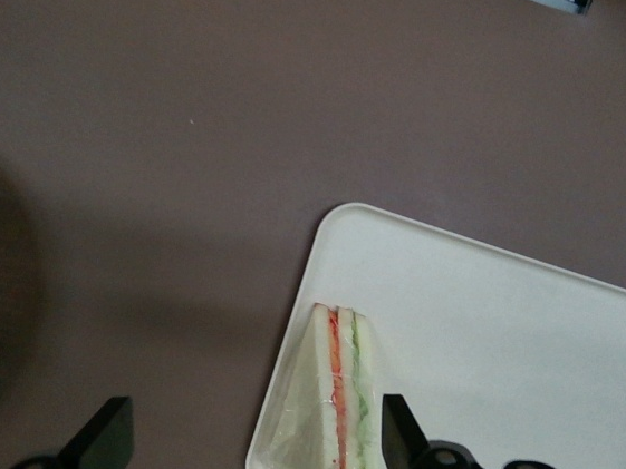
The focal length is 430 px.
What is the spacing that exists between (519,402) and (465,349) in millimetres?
75

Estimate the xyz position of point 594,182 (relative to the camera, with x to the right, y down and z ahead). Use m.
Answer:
(0.264, -0.049, 0.400)

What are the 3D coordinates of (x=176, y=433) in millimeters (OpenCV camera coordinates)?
(-115, 169, 369)

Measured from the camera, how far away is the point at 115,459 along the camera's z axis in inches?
5.11

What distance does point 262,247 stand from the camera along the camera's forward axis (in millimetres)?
370

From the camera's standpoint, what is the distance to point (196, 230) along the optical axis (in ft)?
1.194

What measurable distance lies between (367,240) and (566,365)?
0.226 m

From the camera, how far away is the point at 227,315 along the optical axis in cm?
37.0

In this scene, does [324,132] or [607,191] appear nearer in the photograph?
[324,132]

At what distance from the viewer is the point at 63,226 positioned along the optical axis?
351 mm

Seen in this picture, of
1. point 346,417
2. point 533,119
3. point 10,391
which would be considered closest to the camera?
point 346,417

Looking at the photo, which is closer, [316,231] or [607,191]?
[316,231]

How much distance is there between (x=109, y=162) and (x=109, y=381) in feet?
0.596

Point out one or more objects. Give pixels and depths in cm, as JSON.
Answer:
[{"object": "tray", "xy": [517, 333], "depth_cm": 39.7}]

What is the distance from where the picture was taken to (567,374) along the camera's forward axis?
404 mm

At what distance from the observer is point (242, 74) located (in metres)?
0.363

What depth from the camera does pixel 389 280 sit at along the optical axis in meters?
0.382

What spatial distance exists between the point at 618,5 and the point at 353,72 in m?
0.262
